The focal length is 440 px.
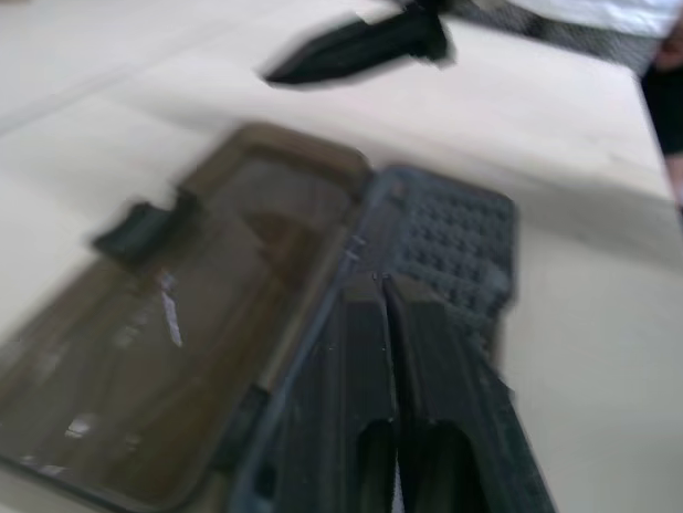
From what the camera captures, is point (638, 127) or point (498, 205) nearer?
point (498, 205)

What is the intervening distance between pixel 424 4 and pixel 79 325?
0.624 ft

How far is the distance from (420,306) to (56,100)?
1.007ft

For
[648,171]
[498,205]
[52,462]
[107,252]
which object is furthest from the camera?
[648,171]

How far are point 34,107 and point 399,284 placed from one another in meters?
0.295

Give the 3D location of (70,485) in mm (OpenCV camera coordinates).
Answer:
(-80, 68, 127)

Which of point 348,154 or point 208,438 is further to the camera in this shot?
point 348,154

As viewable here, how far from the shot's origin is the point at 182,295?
0.592ft

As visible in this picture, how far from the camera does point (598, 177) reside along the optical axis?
1.051 ft

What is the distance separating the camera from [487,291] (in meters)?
0.199

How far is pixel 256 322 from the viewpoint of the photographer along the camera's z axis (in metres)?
0.176

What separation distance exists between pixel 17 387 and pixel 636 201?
36.5 centimetres

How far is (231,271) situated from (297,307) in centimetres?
3.5

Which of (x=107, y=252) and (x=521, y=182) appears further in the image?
(x=521, y=182)

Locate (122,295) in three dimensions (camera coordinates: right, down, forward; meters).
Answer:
(-0.089, 0.016, 0.176)

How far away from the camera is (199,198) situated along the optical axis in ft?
0.732

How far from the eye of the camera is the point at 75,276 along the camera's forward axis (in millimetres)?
182

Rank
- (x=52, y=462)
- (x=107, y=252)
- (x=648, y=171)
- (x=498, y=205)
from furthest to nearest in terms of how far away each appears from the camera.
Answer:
(x=648, y=171) > (x=498, y=205) > (x=107, y=252) > (x=52, y=462)

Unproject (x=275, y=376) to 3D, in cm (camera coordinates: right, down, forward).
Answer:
(-2.3, 4.3, 15.6)

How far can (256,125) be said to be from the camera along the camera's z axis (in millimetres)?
276

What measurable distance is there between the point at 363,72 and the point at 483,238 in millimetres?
101

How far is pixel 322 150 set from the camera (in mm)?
268

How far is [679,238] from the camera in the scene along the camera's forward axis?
282 mm
